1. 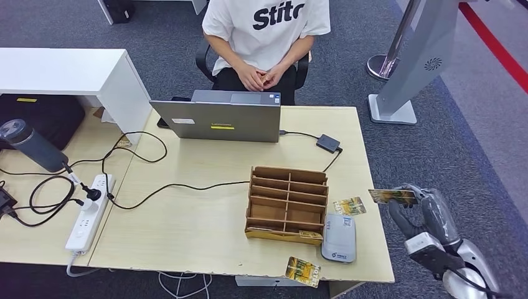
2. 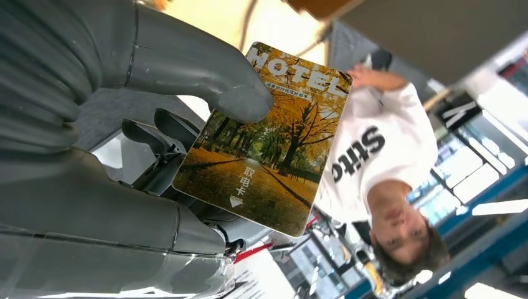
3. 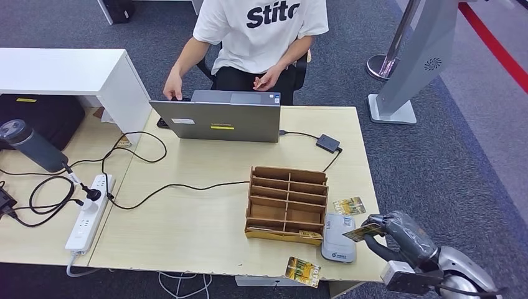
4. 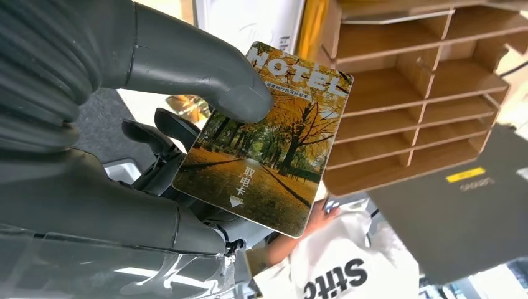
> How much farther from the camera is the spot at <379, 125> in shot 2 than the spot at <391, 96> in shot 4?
25.3 in.
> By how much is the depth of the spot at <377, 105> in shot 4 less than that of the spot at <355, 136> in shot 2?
26.6 in.
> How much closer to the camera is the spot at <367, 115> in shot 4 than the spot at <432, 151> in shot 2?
23.5 in.
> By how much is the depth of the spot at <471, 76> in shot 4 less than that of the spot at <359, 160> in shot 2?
26.1 in.
